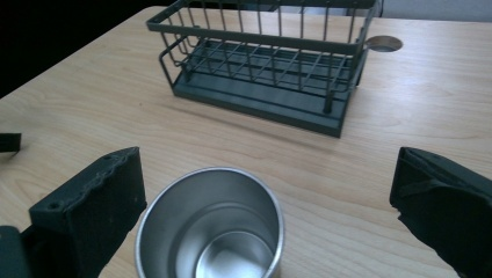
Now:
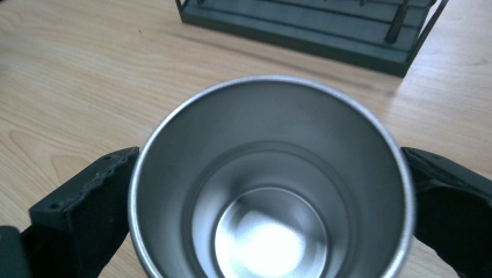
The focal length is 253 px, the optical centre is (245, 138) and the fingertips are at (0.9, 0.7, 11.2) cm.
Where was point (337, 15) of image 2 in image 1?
[289, 91]
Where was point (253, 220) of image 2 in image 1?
[224, 257]
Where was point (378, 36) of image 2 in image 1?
[319, 107]
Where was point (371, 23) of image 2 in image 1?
[313, 97]
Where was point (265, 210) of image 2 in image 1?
[233, 249]
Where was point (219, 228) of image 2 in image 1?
[199, 265]
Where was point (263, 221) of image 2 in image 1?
[232, 258]
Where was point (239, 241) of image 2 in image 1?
[211, 273]
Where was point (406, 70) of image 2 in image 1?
[340, 133]
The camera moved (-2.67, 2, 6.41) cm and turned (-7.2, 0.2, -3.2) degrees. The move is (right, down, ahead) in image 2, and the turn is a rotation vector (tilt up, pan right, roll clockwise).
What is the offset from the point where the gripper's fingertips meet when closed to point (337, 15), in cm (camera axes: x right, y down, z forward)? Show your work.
In image 1: (289, 91)
Lens distortion: small
With the camera's turn undone = (289, 91) rotated by (7.2, -0.2, 3.2) degrees = (293, 60)
Parallax in y = 60 - 15 = 45 px
Pixels from centre = 60 - 138 = -78 px
Depth = (focal length · move down - pixels from centre · move ahead) / parallax = (253 · 2 - (-78) · 6.41) / 45 = (506 - (-499.98)) / 45 = 1005.98 / 45 = 22.4 cm
Right of the camera = (x - centre x) · depth / focal length = (337 - 245) · 22.4 / 253 = 8.1 cm
Down from the camera = (y - centre y) · depth / focal length = (15 - 138) · 22.4 / 253 = -10.9 cm
From the fingertips = (right, down, depth) - fingertips = (8.1, -10.9, 22.4) - (0.9, 0.7, 11.2) = (7.2, -11.6, 11.2) cm
Would the fingertips close on that exact spot? no
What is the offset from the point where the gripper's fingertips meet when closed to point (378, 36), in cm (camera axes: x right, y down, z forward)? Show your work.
In image 1: (319, 107)
Lens distortion: small
With the camera's turn undone = (319, 107) rotated by (7.2, -0.2, 3.2) degrees = (322, 78)
Parallax in x = 322 - 378 = -56 px
Pixels from centre = 322 - 245 = 77 px
Depth = (focal length · move right - pixels from centre · move ahead) / parallax = (253 · (-2.67) - 77 · 6.41) / (-56) = (-675.51 - 493.57) / (-56) = -1169.08 / (-56) = 20.9 cm
Right of the camera = (x - centre x) · depth / focal length = (378 - 245) · 20.9 / 253 = 11.0 cm
Down from the camera = (y - centre y) · depth / focal length = (36 - 138) · 20.9 / 253 = -8.4 cm
From the fingertips = (right, down, depth) - fingertips = (11.0, -8.4, 20.9) - (0.9, 0.7, 11.2) = (10.1, -9.1, 9.7) cm
Would the fingertips close on that exact spot? no
